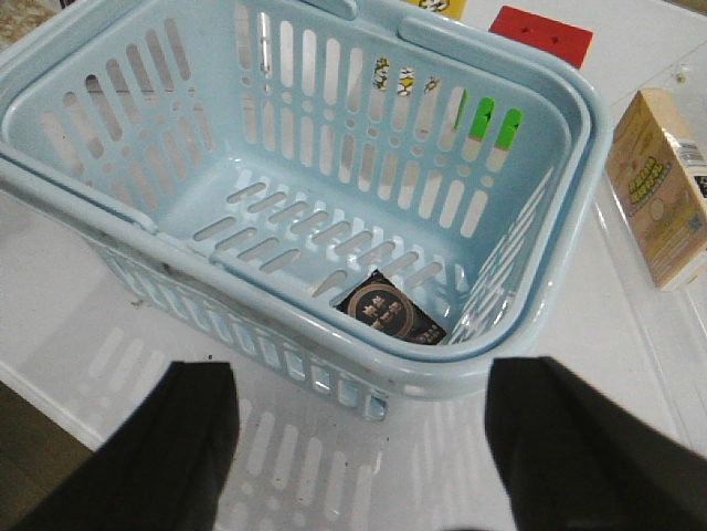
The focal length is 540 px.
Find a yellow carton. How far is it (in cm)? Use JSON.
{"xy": [663, 188], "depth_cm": 44.4}
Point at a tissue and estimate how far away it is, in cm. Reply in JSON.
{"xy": [388, 312], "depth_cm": 39.9}
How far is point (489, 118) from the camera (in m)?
0.39
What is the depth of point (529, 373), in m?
0.11
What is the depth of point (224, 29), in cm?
40.9
